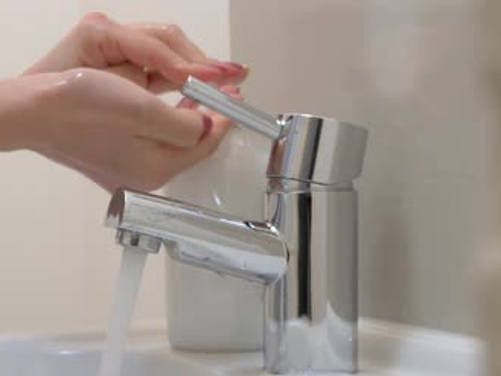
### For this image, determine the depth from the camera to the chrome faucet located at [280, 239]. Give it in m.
0.885 m.

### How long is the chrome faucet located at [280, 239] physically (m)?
0.194 m.

